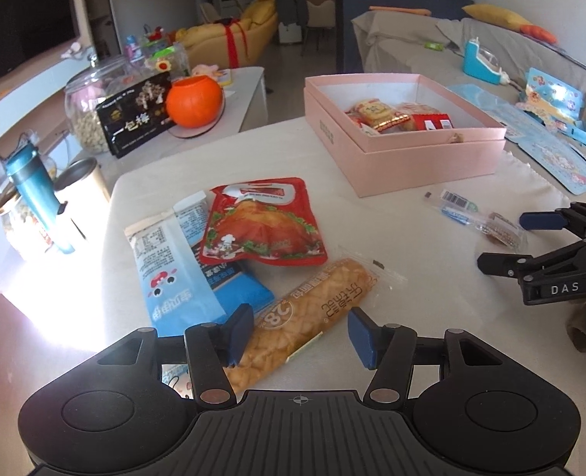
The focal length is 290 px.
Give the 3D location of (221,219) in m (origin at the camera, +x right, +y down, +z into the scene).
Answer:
(-0.059, -0.015, 0.234)

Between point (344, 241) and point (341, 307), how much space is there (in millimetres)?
76

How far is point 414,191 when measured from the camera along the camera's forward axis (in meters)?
0.27

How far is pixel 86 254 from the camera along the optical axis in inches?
15.19

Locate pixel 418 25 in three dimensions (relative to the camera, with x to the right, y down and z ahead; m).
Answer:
(0.769, -1.334, 1.293)

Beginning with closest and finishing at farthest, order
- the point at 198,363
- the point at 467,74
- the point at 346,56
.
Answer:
the point at 198,363, the point at 467,74, the point at 346,56

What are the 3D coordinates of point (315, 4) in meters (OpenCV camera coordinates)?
(0.211, -2.408, 2.217)

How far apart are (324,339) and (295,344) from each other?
0.03m

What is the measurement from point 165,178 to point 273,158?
0.442ft

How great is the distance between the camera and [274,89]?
195.4 centimetres

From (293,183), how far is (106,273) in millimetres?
209

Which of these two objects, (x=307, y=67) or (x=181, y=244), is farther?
(x=307, y=67)

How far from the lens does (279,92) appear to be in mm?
1909

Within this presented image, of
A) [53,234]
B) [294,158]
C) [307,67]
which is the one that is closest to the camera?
[294,158]

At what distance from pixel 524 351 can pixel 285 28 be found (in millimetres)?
4342

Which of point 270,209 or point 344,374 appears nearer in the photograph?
point 344,374

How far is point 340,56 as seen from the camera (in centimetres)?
188.2

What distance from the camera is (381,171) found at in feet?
0.83

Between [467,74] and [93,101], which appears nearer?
[93,101]

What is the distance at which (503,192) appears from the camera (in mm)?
267

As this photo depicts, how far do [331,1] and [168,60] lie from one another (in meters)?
2.49

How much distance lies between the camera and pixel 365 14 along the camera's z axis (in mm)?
1407

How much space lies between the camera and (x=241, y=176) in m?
0.31
